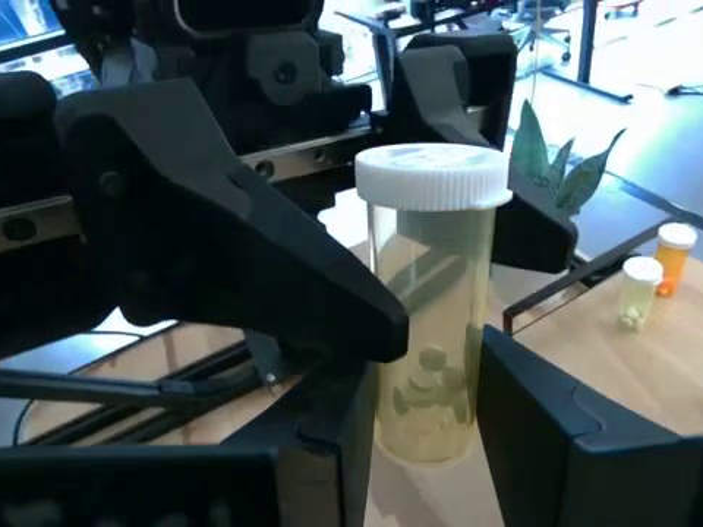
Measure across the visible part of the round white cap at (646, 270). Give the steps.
True size ≈ 2.8 cm
Endpoints: (624, 270), (662, 270)
Size in pixels = 662 − 624 = 38 px
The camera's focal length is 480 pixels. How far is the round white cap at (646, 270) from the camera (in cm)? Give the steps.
Depth = focal length × true size / size in pixels = 480 × 2.8 / 38 = 35.4 cm
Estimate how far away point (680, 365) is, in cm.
35.3
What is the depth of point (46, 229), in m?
0.110
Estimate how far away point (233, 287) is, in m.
0.099
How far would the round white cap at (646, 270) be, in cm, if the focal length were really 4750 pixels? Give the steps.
Depth = focal length × true size / size in pixels = 4750 × 2.8 / 38 = 350.0 cm
